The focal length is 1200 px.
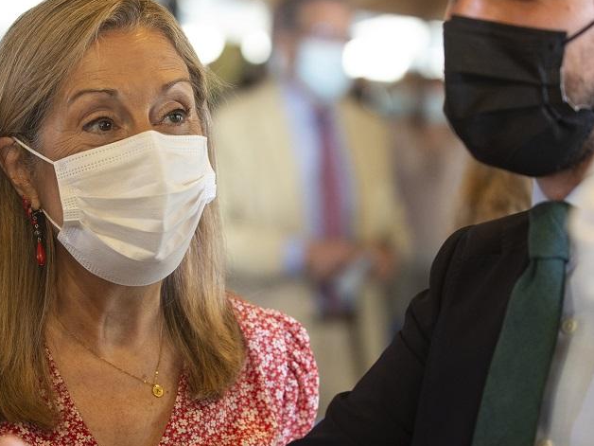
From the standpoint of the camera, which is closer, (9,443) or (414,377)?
(9,443)

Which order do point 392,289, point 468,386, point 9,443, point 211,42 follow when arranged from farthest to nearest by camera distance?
1. point 211,42
2. point 392,289
3. point 468,386
4. point 9,443

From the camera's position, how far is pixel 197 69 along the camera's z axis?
87.9 inches

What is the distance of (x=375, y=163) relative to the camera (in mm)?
4580

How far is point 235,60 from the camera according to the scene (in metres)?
5.44

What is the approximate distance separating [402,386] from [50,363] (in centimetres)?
60

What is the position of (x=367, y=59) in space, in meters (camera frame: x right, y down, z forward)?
(1.06, -2.48, 18.33)

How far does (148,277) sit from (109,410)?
0.24 meters

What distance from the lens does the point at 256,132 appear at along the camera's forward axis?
13.9 ft

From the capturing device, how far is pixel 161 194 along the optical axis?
6.63 ft

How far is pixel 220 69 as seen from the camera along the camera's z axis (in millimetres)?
5253

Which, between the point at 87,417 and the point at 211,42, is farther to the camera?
the point at 211,42

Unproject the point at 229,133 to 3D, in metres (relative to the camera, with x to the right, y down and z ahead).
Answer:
(-0.24, -0.32, 4.21)

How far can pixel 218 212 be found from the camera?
2365 mm

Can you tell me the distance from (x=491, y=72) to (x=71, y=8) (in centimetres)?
74

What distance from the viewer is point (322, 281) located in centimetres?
416

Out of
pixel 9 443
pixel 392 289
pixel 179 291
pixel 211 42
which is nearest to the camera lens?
pixel 9 443

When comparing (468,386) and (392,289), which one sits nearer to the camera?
(468,386)

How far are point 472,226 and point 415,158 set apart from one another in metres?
3.90

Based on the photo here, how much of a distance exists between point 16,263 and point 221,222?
0.45 metres

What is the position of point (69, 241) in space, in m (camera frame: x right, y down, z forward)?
(-0.39, 0.03, 2.07)

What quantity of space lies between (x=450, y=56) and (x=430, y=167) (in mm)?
3916

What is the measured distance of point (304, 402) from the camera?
2308 mm
